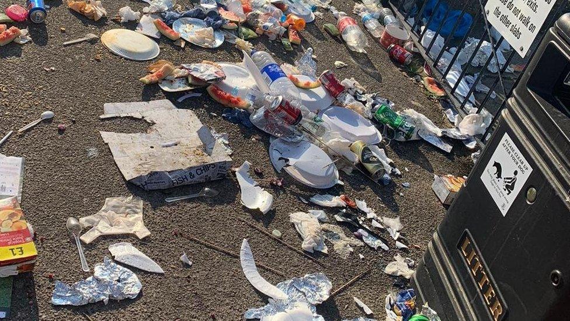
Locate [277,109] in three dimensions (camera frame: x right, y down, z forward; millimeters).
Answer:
(-62, -397, 4352)

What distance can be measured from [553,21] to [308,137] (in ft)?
11.9

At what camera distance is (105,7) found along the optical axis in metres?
5.36

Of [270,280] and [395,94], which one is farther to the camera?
[395,94]

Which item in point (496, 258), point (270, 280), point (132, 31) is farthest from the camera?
point (132, 31)

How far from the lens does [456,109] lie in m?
5.71

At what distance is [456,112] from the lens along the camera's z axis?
18.7ft

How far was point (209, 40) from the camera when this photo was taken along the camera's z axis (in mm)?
5312

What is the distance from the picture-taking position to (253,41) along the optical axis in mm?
5672

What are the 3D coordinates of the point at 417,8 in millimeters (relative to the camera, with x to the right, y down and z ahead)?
(1716, -1970, 7223)

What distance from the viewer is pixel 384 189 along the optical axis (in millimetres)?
4434

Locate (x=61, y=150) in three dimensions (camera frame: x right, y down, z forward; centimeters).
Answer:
(-152, -7, 378)

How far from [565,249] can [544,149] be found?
1.55 feet

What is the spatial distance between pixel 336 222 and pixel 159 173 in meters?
1.28

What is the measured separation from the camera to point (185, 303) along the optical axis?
3.11 meters

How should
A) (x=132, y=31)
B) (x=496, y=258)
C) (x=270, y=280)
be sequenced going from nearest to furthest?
(x=496, y=258) < (x=270, y=280) < (x=132, y=31)

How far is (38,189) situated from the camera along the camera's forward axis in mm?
3467

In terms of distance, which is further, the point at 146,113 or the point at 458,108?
the point at 458,108

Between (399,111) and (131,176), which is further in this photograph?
(399,111)

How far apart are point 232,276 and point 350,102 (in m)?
2.38

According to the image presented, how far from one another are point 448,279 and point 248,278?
1.17 meters

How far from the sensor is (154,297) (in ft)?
10.1

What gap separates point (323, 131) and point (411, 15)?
10.6 feet
